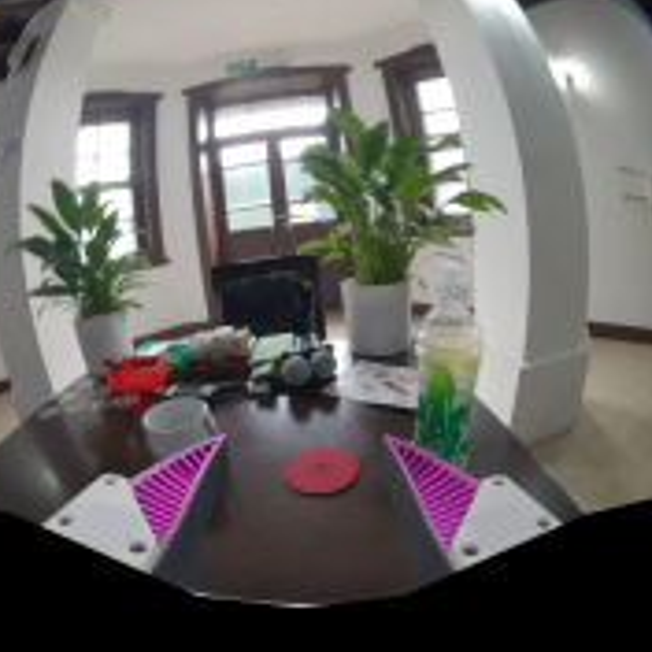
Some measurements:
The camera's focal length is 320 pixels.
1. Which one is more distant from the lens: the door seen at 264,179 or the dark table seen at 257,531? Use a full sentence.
From the camera's viewpoint, the farther of the door seen at 264,179 and the dark table seen at 257,531 is the door.
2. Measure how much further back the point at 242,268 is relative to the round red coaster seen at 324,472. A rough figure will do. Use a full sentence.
Relative to the round red coaster seen at 324,472, the point at 242,268 is further back by 0.9 m.
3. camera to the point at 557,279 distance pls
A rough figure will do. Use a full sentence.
The image puts the point at 557,279 at a depth of 1.0 m.
